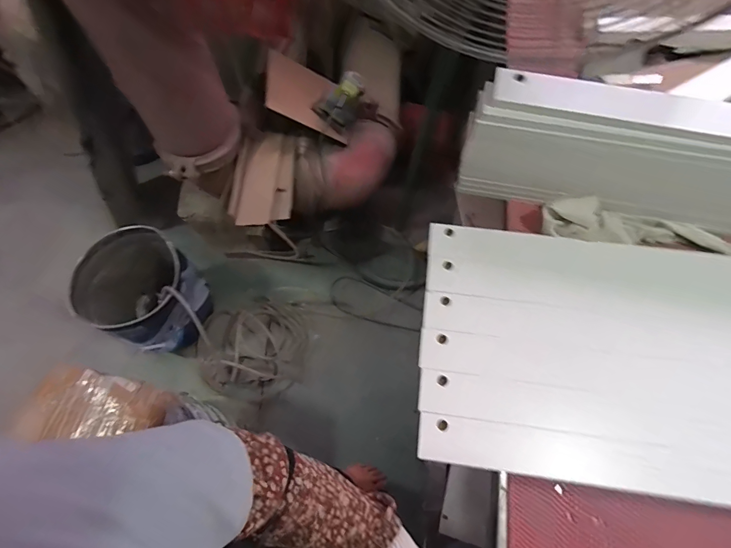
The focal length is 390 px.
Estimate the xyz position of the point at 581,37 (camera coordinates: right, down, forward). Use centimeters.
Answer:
(34.7, -37.9, 69.1)

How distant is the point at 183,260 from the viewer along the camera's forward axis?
3.646 ft

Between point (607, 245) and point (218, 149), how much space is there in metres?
0.92

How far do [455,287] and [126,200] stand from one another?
1383 mm

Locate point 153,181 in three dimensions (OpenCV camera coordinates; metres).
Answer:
(-0.813, -0.348, 1.484)

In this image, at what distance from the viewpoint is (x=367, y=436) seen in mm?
1183

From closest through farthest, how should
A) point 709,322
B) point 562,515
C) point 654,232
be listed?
1. point 562,515
2. point 709,322
3. point 654,232

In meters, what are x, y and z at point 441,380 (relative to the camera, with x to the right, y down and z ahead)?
(0.104, 0.152, 0.547)

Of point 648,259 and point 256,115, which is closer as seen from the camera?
point 648,259

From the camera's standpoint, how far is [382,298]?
4.458ft

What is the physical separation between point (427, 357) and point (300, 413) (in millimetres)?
784

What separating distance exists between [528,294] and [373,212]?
85.6cm

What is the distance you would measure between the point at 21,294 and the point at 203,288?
2.419 ft

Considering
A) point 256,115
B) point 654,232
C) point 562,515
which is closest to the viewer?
point 562,515

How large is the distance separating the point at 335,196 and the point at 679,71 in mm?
752

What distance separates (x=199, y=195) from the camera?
125.6 centimetres

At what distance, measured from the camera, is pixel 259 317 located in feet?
4.22

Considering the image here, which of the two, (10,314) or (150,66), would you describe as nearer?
(150,66)

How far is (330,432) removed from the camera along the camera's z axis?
1.20 m

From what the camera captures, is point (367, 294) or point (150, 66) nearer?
point (150, 66)

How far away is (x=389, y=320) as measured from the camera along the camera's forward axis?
1312mm

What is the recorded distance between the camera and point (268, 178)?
1064mm

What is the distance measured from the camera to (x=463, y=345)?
22.47 inches
